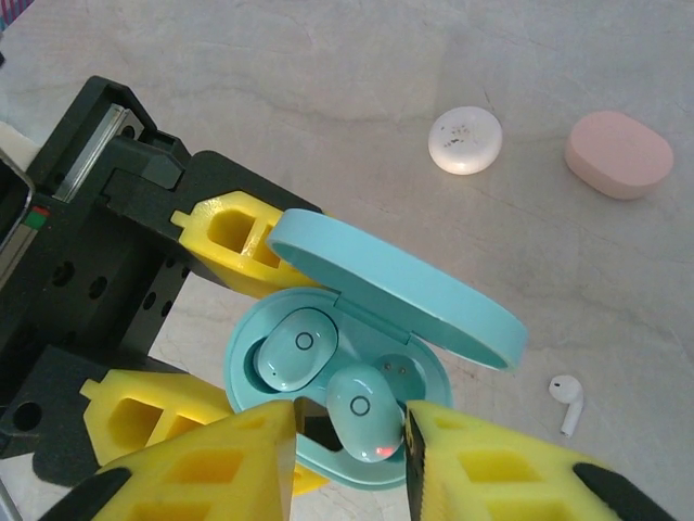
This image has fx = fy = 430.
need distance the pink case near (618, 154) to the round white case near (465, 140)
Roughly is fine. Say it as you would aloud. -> Nine centimetres.
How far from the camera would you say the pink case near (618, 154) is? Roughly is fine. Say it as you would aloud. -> Twenty-five centimetres.
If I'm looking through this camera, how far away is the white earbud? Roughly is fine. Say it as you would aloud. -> Twenty-four centimetres.
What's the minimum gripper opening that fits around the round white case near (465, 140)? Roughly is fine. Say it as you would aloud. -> Five centimetres.
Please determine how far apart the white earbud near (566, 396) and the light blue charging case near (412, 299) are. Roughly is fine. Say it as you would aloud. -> Twenty-one centimetres.
